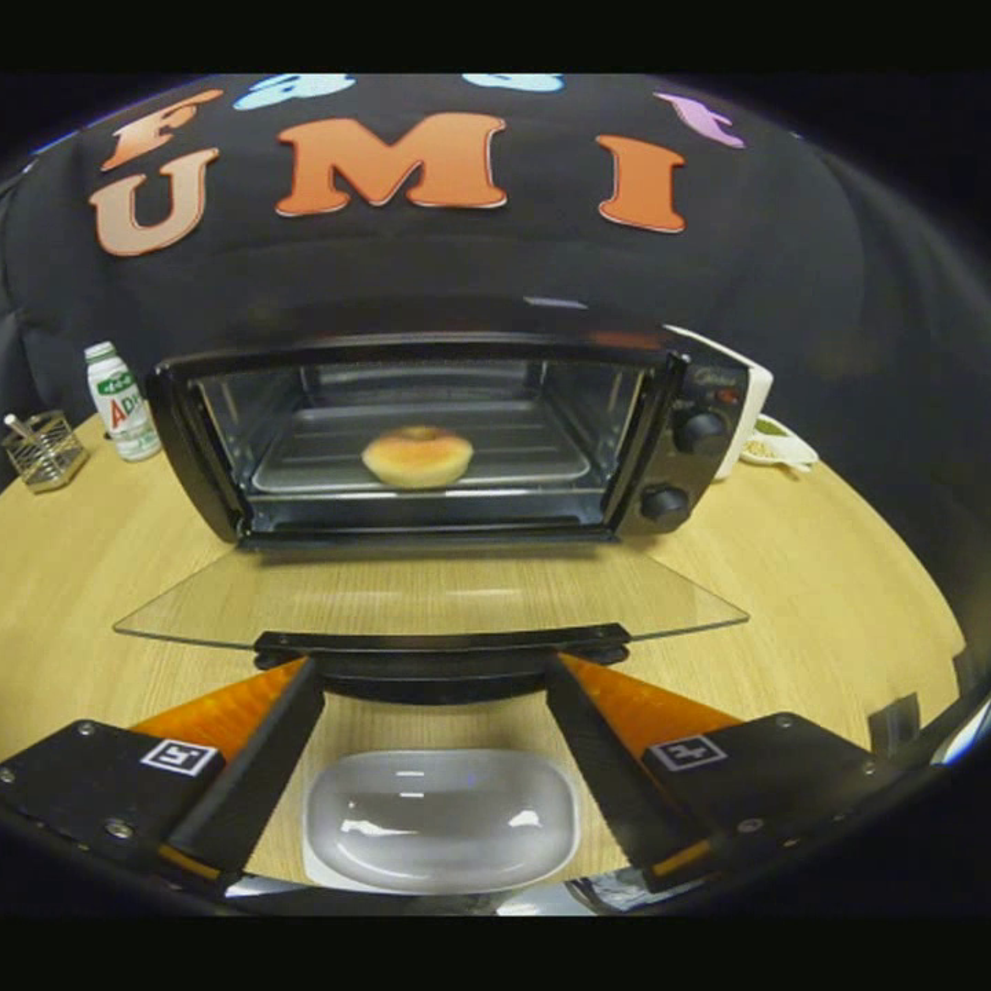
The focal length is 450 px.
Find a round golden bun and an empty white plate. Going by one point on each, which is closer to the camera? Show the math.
Round golden bun: pixel (417, 456), depth ≈ 28.5 cm
Empty white plate: pixel (441, 819), depth ≈ 17.6 cm
Compare the depths: 17.6 < 28.5
Answer: empty white plate
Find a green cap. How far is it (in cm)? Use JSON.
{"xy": [102, 351], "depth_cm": 38.9}
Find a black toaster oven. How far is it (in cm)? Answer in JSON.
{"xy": [424, 355], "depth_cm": 22.5}
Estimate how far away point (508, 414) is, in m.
0.423
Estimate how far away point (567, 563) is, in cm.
34.0
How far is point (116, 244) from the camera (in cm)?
58.9
